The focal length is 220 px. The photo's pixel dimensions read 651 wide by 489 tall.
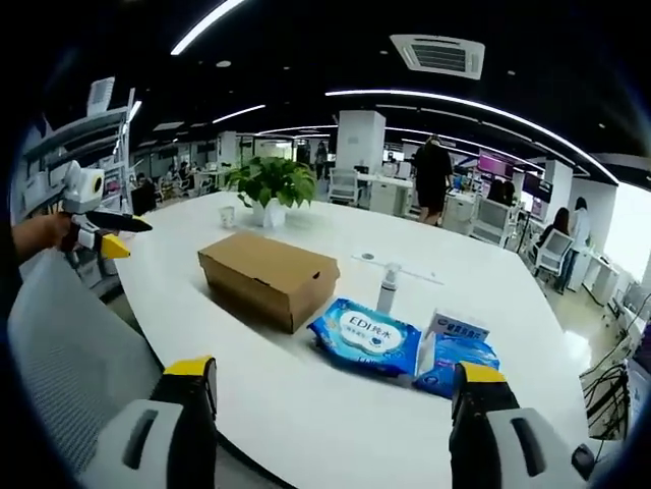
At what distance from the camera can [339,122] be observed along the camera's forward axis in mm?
5018

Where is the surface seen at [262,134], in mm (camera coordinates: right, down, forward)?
(-2179, -3902, 5483)

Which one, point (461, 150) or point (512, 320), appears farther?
point (461, 150)

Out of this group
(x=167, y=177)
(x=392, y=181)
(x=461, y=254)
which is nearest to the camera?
(x=461, y=254)

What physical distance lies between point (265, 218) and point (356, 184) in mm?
2760

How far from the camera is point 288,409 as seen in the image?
241 millimetres

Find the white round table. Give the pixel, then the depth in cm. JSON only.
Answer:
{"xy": [305, 387], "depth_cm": 27.7}

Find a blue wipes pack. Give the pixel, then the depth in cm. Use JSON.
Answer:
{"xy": [366, 334], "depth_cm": 33.6}

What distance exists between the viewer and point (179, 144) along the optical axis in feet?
14.665

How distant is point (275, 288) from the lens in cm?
33.5

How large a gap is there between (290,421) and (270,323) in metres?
0.201

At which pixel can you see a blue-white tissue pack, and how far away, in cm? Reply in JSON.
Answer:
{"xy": [453, 346], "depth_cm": 27.8}

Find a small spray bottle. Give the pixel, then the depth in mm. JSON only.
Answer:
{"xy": [386, 287], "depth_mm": 379}

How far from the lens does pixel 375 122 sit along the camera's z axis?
4802 millimetres

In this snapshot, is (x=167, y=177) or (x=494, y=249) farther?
(x=167, y=177)

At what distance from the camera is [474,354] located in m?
0.259

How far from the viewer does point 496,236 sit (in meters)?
2.023

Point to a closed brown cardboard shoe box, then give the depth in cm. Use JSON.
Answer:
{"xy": [269, 276], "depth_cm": 36.6}

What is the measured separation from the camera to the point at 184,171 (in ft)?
15.308

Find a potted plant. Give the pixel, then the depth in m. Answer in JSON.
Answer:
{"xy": [271, 189], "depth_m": 0.752}

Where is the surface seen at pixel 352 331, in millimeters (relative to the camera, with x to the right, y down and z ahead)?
(30, 113, 340)

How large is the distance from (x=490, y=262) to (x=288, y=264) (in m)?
0.801

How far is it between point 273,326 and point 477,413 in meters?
0.379
